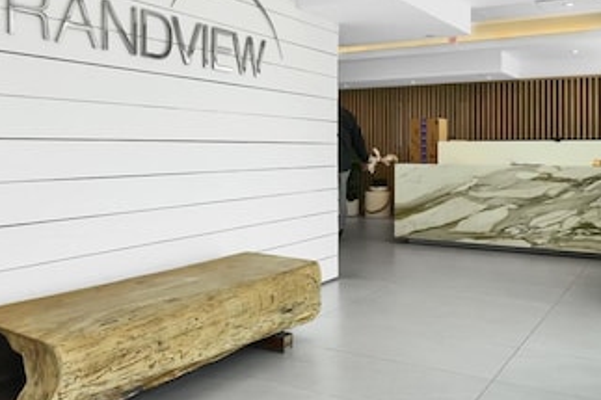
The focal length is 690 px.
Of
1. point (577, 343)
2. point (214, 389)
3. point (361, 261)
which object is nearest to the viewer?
point (214, 389)

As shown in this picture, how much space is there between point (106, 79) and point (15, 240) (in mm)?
1069

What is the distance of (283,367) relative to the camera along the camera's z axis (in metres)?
3.97

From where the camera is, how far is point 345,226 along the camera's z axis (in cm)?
1128

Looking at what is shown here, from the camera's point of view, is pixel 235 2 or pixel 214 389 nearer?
pixel 214 389

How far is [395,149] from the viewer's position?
1497 cm

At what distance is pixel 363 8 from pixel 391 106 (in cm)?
932

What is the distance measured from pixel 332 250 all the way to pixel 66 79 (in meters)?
3.53

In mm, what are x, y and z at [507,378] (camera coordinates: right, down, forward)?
(1080, 934, 3819)

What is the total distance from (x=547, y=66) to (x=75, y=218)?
416 inches

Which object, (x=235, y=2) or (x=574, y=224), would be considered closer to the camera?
(x=235, y=2)

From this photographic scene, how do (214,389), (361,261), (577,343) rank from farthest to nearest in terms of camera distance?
(361,261) → (577,343) → (214,389)

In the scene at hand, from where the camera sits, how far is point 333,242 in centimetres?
658

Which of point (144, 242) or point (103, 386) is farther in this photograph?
point (144, 242)

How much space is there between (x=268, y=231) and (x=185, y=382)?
79.1 inches

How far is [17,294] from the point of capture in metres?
3.35

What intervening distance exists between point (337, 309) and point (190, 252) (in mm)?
1351

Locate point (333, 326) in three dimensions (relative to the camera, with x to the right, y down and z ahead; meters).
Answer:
(0.22, 0.86, 4.85)

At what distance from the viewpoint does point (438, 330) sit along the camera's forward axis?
15.6ft

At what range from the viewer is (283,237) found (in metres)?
5.77

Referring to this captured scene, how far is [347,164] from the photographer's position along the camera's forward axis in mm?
8702

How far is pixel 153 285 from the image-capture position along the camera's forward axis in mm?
3715

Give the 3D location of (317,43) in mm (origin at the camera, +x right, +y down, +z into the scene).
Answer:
(146, -1420, 6183)
